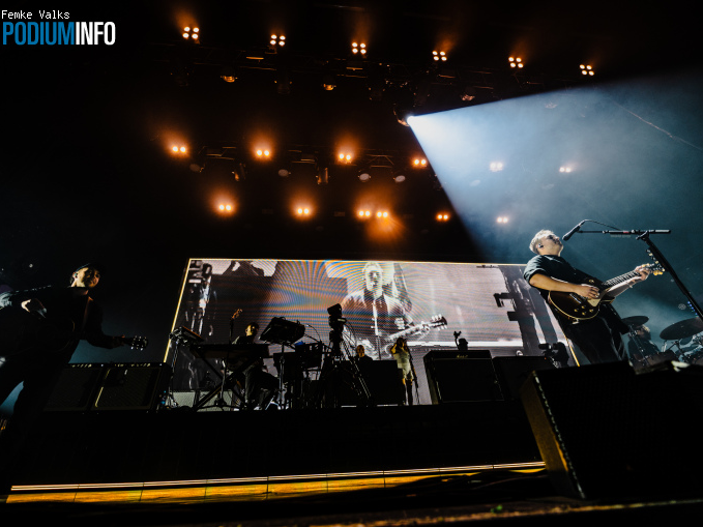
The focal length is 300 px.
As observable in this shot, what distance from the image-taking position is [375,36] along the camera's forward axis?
450cm

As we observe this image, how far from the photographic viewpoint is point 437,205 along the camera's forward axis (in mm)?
7554

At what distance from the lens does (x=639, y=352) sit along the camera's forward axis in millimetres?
6008

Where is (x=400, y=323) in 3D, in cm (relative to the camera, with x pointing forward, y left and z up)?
(681, -105, -134)

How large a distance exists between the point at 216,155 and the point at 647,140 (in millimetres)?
8102

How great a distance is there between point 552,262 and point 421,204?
4501 mm

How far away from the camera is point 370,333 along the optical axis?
655 cm

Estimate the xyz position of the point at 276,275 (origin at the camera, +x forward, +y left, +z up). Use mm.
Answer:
(7294, 1876, -305)

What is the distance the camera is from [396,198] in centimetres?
728

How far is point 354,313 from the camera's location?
679 cm

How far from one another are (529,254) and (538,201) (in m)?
1.83

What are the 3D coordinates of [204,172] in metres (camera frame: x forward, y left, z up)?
(6.17, 3.14, 1.93)

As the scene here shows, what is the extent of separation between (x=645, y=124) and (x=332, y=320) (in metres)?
6.59

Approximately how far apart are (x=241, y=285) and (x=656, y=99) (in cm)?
858

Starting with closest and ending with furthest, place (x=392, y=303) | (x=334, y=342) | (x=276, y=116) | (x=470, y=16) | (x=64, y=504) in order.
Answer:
(x=64, y=504)
(x=334, y=342)
(x=470, y=16)
(x=276, y=116)
(x=392, y=303)

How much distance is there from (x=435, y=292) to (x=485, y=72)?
4506 mm

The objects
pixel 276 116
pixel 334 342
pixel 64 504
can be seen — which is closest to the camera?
pixel 64 504

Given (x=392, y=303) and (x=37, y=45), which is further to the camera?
(x=392, y=303)

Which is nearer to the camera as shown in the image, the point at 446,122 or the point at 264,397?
the point at 264,397

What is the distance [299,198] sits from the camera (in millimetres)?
7018

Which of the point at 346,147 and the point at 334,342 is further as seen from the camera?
the point at 346,147

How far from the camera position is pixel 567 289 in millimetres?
3012

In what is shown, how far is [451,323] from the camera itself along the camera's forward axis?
22.8 feet
